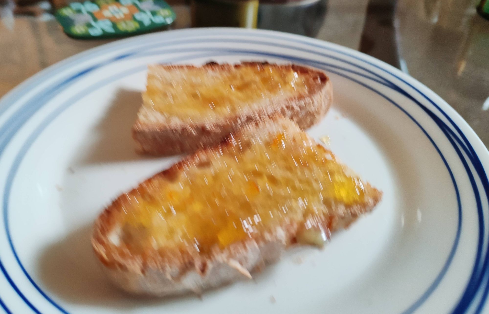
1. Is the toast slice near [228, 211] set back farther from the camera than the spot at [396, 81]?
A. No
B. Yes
A.
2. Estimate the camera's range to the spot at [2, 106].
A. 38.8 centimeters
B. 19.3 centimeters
B.
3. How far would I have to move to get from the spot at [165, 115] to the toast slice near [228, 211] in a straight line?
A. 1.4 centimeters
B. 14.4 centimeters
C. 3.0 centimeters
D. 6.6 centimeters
D.
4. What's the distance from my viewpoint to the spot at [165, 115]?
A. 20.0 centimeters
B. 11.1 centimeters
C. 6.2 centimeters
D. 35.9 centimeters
A.
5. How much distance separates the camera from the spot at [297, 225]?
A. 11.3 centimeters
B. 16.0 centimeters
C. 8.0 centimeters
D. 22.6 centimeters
B.
